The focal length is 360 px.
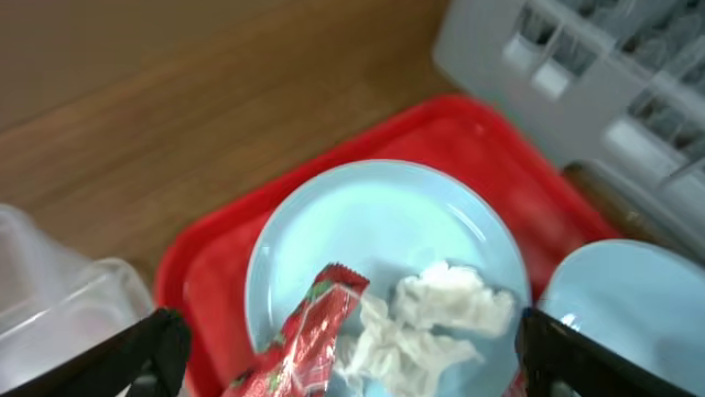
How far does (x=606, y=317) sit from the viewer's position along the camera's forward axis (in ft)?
0.785

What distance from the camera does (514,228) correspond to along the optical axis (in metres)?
0.270

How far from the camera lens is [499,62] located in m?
0.282

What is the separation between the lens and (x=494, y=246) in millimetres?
251

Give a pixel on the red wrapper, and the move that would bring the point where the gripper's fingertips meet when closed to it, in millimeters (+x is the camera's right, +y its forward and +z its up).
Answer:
(297,336), offset (-29, 99, -41)

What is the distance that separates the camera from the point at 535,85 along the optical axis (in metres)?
0.267

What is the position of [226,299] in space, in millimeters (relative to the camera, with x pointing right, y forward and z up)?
(-88, 248, -69)

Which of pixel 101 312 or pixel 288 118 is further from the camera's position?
pixel 288 118

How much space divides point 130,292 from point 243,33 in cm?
26.0

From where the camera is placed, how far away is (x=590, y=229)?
0.264 meters

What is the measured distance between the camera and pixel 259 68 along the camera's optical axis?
0.338 metres

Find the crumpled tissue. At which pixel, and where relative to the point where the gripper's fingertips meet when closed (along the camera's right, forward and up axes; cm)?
(435, 314), offset (5.6, 14.4, -4.4)

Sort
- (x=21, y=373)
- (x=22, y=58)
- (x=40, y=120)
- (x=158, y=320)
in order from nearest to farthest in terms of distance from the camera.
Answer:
1. (x=158, y=320)
2. (x=21, y=373)
3. (x=22, y=58)
4. (x=40, y=120)

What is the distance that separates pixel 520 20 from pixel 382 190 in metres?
0.156

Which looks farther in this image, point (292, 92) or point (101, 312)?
point (292, 92)

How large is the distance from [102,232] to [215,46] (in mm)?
200

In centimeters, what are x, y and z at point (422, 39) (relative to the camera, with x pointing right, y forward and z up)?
(6.9, 35.5, 16.0)

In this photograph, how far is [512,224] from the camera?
27.1cm

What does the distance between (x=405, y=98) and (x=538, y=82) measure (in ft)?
0.355
